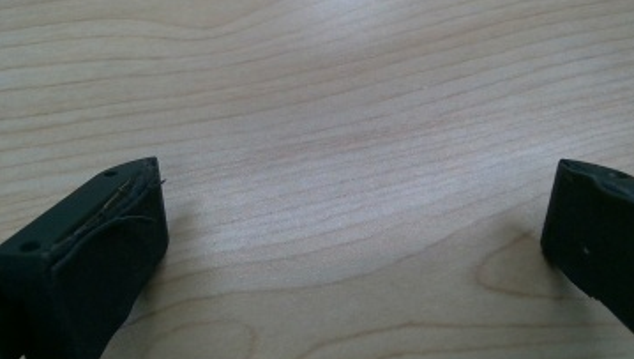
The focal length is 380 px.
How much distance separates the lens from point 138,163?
0.255ft

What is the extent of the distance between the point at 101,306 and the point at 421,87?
9.6 cm

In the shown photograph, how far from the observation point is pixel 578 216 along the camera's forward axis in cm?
7.6

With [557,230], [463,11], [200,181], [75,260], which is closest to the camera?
[75,260]

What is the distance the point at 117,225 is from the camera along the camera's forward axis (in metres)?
0.067

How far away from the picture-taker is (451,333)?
8.8cm

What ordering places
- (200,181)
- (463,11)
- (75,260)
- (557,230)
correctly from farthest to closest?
(463,11)
(200,181)
(557,230)
(75,260)

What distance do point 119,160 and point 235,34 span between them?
0.173 ft

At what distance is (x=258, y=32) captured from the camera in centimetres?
12.1

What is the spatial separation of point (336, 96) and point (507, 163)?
0.167 feet

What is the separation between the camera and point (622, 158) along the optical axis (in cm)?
10.4

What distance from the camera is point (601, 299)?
7.3 cm

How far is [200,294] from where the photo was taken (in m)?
0.091

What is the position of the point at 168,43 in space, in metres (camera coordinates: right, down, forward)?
(-0.047, -0.043, 0.119)

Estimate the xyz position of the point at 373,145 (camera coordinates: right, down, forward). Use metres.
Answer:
(0.016, -0.009, 0.106)

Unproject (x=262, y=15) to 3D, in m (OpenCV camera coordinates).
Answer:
(-0.018, -0.054, 0.124)

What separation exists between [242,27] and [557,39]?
0.331ft

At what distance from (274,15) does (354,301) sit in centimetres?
9.2

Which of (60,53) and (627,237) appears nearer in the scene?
(627,237)

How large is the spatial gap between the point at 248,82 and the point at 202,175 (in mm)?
32

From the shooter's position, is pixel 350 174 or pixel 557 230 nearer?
pixel 557 230

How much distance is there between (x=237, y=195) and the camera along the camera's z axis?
10.0 cm

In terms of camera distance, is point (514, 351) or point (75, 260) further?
point (514, 351)
